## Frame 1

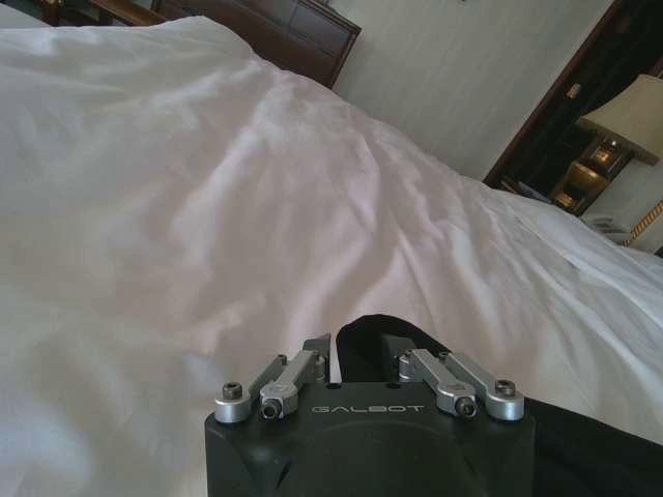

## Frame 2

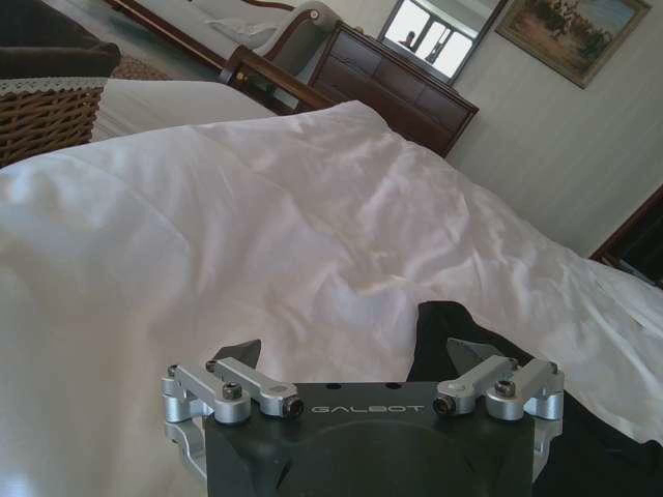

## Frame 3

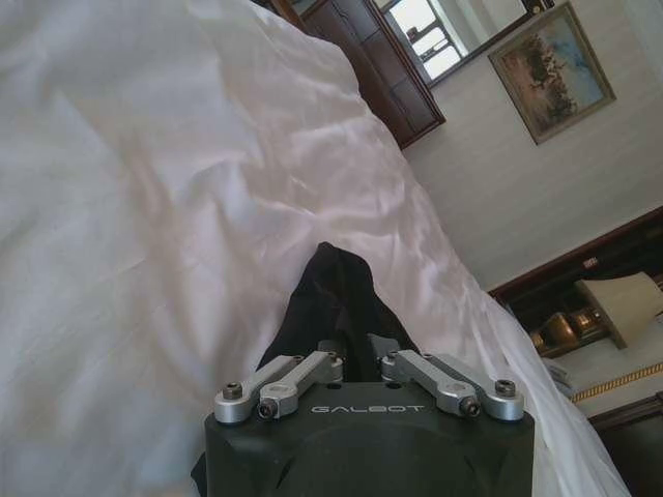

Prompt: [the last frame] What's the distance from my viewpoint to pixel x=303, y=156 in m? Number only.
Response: 0.513

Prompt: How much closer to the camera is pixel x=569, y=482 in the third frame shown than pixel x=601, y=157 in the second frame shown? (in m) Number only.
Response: 2.383

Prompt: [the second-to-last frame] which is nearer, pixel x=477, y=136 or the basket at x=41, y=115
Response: basket at x=41, y=115

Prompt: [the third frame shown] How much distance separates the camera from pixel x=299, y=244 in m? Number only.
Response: 0.340

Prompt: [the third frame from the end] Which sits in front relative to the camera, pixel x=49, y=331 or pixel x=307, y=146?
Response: pixel x=49, y=331

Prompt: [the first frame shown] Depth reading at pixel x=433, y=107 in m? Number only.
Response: 3.187

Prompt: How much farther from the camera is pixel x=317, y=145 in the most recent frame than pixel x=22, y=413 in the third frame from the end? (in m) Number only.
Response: 0.444

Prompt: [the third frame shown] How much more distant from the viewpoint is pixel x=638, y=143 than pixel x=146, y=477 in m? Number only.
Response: 2.955

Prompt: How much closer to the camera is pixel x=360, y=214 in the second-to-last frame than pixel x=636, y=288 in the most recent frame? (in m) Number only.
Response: 1.567

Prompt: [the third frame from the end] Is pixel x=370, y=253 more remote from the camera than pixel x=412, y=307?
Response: Yes.

